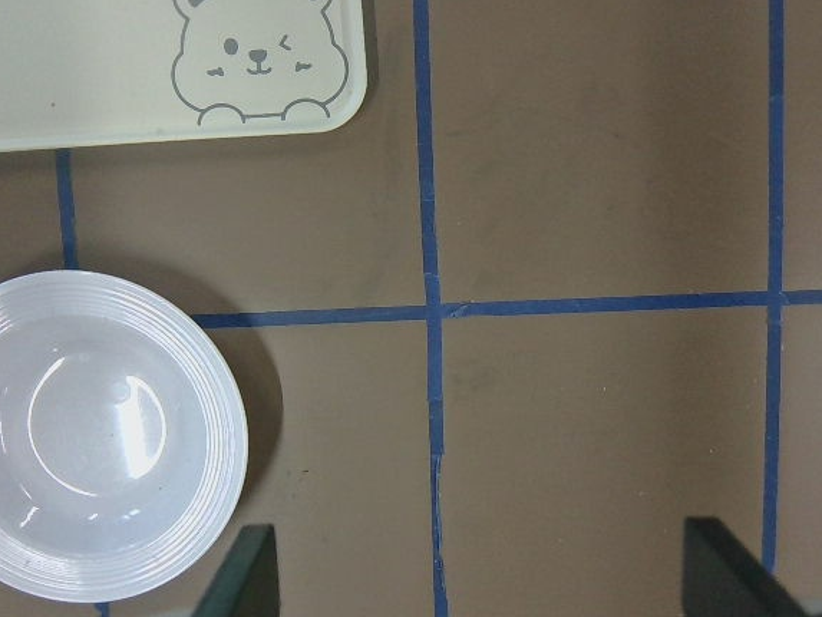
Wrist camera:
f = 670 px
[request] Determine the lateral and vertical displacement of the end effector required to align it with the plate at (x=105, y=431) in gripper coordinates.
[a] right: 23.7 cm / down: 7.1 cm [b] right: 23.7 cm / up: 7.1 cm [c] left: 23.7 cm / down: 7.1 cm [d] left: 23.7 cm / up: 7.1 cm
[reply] [c] left: 23.7 cm / down: 7.1 cm
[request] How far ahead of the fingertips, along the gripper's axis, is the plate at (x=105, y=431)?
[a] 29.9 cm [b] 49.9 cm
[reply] [a] 29.9 cm
